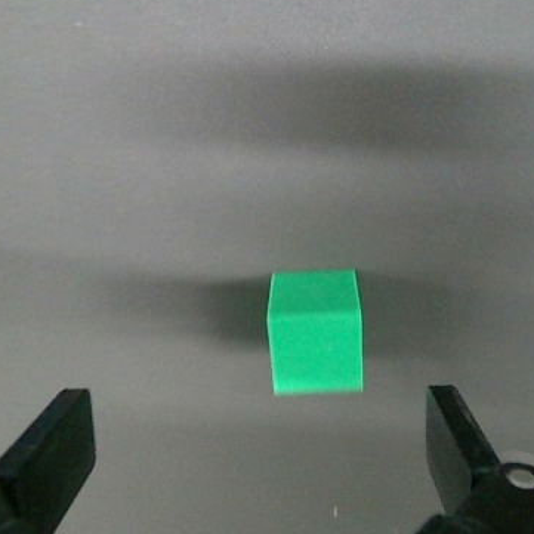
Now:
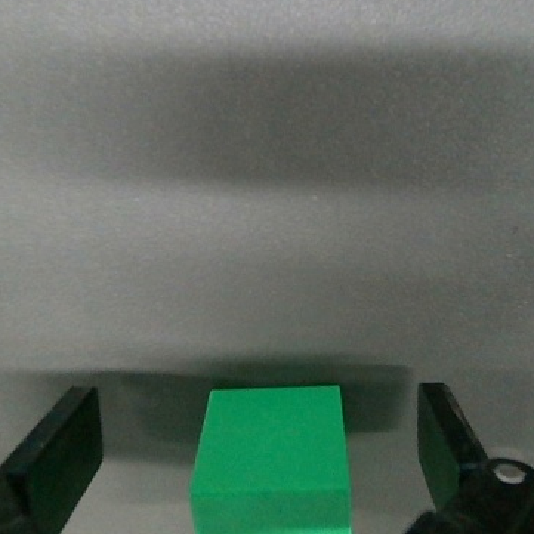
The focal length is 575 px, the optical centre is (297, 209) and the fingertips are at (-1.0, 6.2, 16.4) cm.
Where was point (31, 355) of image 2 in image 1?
[136, 266]
